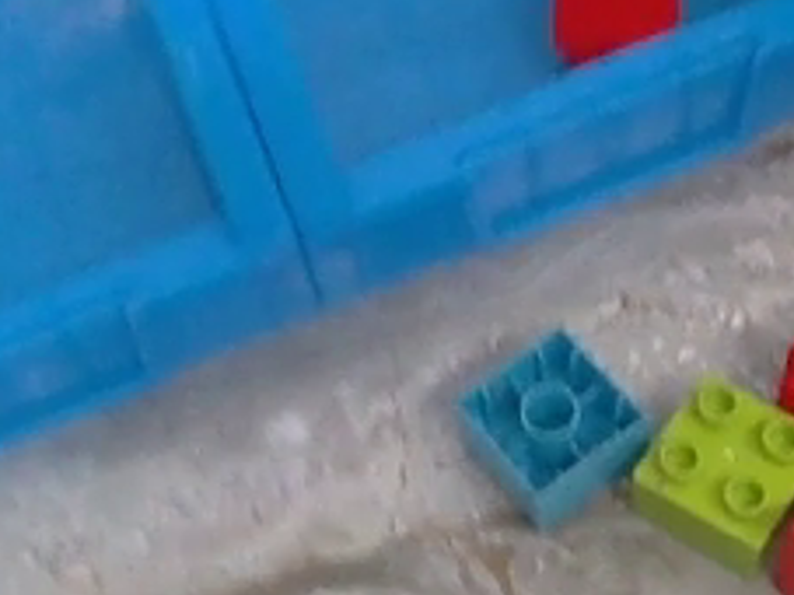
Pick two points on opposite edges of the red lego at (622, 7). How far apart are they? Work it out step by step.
True span ≈ 3.4 cm
Edge pixels: (554, 7), (680, 7)
Apparent span = 680 - 554 = 126 px
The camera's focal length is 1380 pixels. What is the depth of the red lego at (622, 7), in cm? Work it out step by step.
Distance from the camera = focal length × true span / apparent span = 1380 × 3.4 / 126 = 37.2 cm
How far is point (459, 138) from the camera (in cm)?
30.8
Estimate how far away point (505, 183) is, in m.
0.31
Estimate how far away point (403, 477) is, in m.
0.33
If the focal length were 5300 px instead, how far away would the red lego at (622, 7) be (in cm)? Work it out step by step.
Distance from the camera = focal length × true span / apparent span = 5300 × 3.4 / 126 = 143.0 cm
